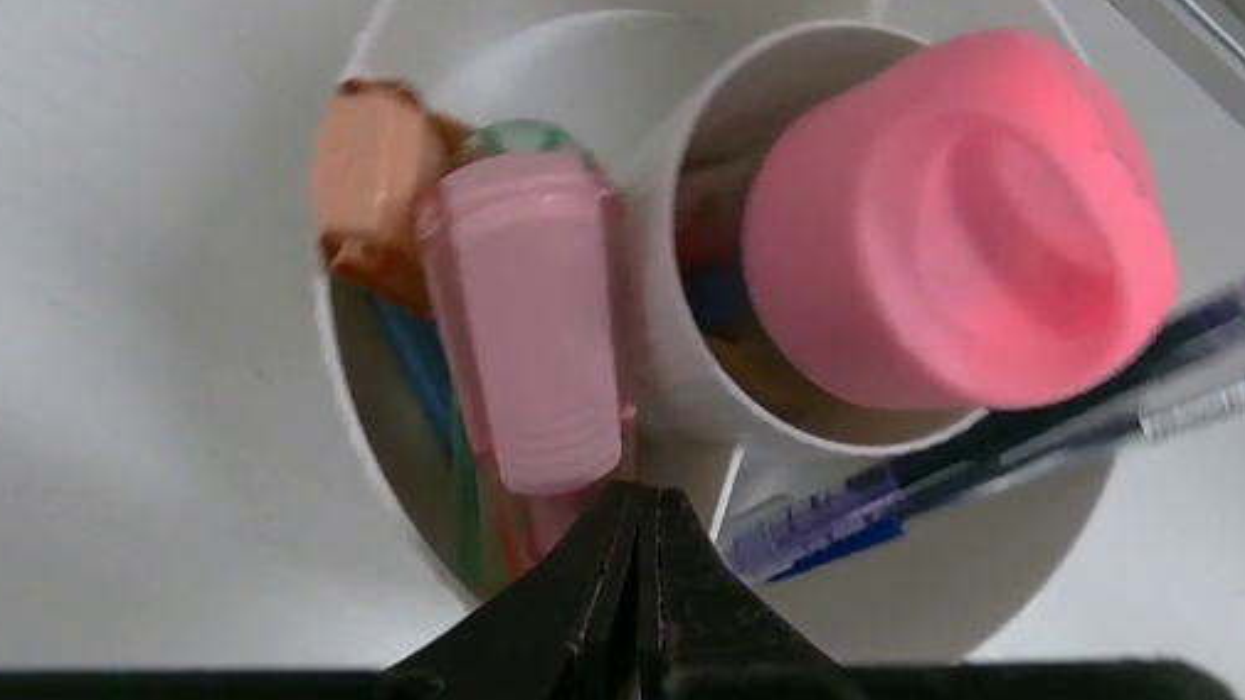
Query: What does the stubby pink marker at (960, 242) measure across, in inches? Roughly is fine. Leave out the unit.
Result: 2
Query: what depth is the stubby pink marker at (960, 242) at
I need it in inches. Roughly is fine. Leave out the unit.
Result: 4
